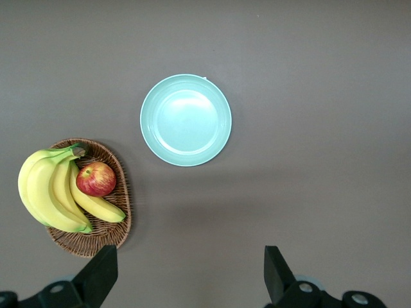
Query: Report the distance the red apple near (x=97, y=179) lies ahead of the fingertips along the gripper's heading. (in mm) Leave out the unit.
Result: 354
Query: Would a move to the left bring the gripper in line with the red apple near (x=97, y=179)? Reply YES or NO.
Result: YES
